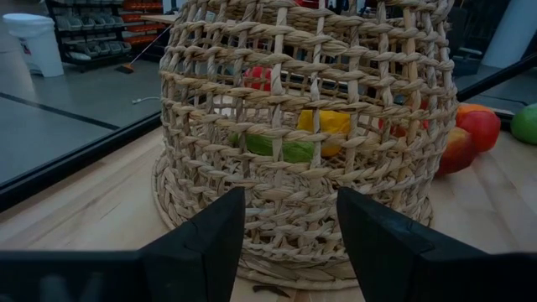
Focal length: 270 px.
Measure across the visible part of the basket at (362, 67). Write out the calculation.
Actual span ~ 25.2 cm
Opposite edges: (165, 144), (445, 144)
Span in the image = 445 - 165 = 280 px
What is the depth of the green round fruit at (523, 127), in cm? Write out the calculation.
Actual span ~ 7.0 cm
Opposite edges: (523, 108), (523, 141)
Span in the image = 141 - 108 = 33 px
Depth = focal length * actual span / span in the image = 270 * 7.0 / 33 = 57.3 cm
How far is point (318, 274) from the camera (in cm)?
24.3
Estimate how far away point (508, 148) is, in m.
0.56
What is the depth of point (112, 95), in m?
2.94
